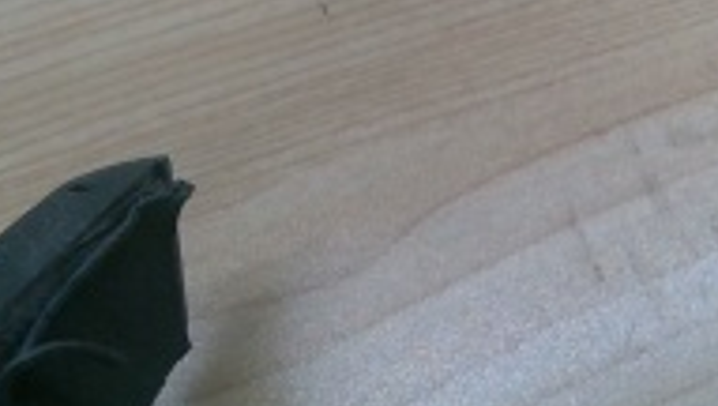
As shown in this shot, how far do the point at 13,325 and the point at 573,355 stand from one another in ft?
0.224

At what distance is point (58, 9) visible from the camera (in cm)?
14.0

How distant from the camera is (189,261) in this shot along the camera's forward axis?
0.118 m

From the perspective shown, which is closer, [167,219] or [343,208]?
[167,219]

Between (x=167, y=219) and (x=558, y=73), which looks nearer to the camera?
(x=167, y=219)

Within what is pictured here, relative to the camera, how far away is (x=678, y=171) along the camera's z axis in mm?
113

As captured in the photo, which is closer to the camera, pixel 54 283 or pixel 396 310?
pixel 54 283

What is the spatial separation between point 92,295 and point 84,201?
0.011m

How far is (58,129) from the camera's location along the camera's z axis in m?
0.130

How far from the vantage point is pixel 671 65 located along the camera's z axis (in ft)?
0.395

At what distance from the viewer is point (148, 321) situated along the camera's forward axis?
85 mm

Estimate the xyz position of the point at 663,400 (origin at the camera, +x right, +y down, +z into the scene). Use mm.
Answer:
(39, 25, 102)

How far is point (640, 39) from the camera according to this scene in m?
0.123

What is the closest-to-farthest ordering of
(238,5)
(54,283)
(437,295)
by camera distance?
(54,283) → (437,295) → (238,5)

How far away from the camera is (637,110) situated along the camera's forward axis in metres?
0.118

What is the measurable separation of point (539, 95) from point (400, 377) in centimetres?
4.7

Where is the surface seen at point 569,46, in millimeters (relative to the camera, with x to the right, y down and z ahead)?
(33, -25, 124)

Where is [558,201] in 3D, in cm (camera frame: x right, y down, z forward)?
(2.9, 0.0, 11.4)

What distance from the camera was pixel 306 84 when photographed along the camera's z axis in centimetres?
12.8

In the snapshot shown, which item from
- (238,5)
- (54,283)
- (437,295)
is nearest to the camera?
(54,283)

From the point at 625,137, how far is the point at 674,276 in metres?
0.022

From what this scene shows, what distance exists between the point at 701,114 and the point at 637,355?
3.8 cm
